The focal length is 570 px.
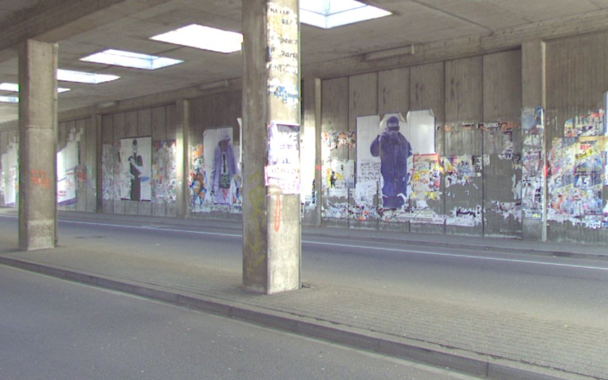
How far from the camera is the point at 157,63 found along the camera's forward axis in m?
18.2

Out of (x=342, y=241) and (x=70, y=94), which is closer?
(x=342, y=241)

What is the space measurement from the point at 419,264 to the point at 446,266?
53cm

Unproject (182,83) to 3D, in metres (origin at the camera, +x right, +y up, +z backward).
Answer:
(-4.33, 3.72, -20.74)

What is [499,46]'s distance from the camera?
13.1 metres

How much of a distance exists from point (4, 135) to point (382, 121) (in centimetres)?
2896

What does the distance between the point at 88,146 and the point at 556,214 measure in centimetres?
2281

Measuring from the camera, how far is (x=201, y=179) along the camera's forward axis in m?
22.0

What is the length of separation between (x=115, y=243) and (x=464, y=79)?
376 inches

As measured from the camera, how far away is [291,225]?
22.7 ft

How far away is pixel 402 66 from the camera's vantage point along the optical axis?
15.3 meters

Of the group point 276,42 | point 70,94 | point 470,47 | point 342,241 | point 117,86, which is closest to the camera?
point 276,42

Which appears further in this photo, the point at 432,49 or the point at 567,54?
the point at 432,49

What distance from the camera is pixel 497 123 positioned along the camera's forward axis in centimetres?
1346

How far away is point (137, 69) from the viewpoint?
1810cm

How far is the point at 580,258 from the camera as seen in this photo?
1080 cm

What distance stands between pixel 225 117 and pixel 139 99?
5723 millimetres

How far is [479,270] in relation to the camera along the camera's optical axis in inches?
364

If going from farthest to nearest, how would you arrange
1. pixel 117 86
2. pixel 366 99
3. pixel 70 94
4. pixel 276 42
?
1. pixel 70 94
2. pixel 117 86
3. pixel 366 99
4. pixel 276 42

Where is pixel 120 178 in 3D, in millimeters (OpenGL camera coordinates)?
(-8151, 536, -26334)

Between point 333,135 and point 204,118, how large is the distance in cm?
663

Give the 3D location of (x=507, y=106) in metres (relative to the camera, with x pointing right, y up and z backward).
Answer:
(4.87, 1.93, -13.22)

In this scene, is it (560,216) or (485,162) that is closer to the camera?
(560,216)
